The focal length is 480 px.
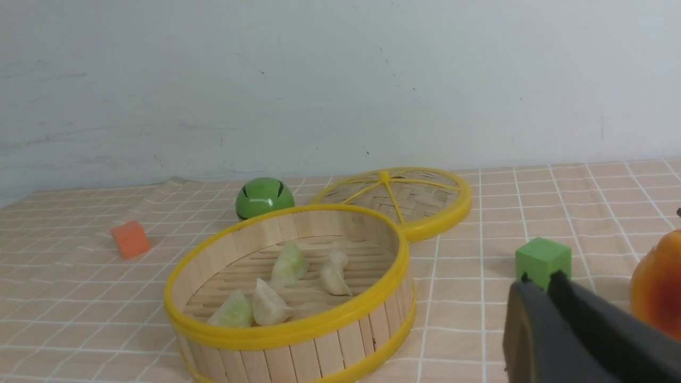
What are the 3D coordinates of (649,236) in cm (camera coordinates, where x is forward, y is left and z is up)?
(49.7, -30.7, -3.8)

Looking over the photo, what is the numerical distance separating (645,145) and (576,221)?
22.4cm

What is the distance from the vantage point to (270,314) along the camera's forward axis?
1.340 feet

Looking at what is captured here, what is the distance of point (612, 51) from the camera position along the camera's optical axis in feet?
2.083

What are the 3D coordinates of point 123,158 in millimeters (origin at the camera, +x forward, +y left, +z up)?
(938, 439, 81)

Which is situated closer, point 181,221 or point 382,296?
point 382,296

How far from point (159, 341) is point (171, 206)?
0.393m

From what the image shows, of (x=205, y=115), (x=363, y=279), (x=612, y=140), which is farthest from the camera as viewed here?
(x=205, y=115)

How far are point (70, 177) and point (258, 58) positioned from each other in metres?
0.519

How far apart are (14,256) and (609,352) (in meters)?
0.868

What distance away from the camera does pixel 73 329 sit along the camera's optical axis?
1.714 feet

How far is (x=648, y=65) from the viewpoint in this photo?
2.073ft

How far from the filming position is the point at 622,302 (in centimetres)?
41.4

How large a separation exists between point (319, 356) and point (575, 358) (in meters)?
0.305

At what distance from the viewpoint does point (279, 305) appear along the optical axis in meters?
0.418

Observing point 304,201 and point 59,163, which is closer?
point 304,201

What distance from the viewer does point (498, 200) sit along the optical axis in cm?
63.8

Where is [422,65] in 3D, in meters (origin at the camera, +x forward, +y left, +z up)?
(0.703, -0.104, 0.197)

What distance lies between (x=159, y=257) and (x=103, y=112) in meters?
0.401

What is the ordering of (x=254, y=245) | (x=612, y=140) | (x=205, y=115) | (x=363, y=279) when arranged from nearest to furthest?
(x=363, y=279)
(x=254, y=245)
(x=612, y=140)
(x=205, y=115)

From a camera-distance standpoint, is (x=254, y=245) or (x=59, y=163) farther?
(x=59, y=163)

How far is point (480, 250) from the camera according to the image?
1.736 ft

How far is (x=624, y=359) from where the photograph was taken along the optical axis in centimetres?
8.0
